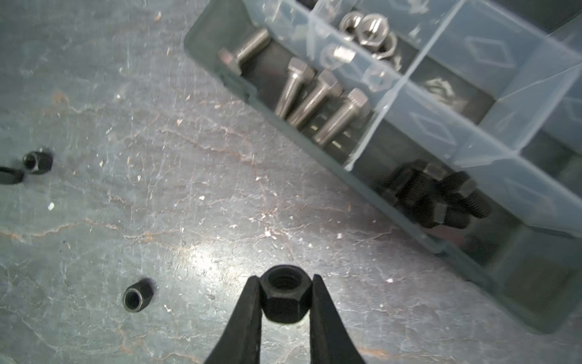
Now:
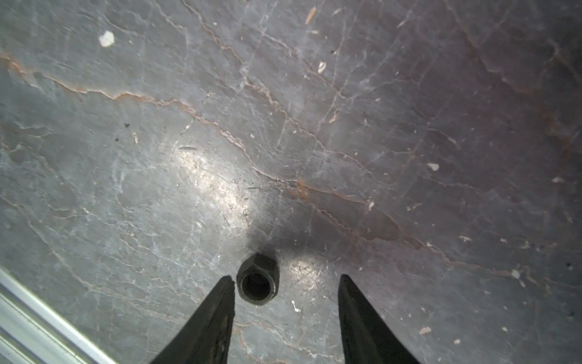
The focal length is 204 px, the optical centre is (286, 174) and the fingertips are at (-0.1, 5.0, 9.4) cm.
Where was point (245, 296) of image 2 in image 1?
[128, 309]
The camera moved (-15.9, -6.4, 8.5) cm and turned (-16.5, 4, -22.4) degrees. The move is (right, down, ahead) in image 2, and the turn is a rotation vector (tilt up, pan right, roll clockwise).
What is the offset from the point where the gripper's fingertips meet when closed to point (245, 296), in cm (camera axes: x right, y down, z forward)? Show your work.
Match in image 1: (128, 309)
Lens distortion: small
With the camera's turn undone = (128, 309) rotated by (16.5, -4, 22.4) degrees = (93, 176)
Disparity in x = 93 − 245 = -152 px
Pixels from centre = 93 − 286 = -193 px
Depth = (focal length × move right − pixels from centre × move ahead) ÷ disparity = (204 × (-15.9) − (-193) × 8.5) ÷ (-152) = (-3243.6 − (-1640.5)) ÷ (-152) = -1603.1 ÷ (-152) = 10.5 cm
Right of the camera ≈ -2.1 cm
Down from the camera ≈ 5.9 cm
Offset = (right, down, depth) − fingertips = (-2.1, 5.9, 10.5) − (-0.1, 5.0, 9.4) = (-2.0, 0.9, 1.1) cm
Is that point where the fingertips would close? maybe
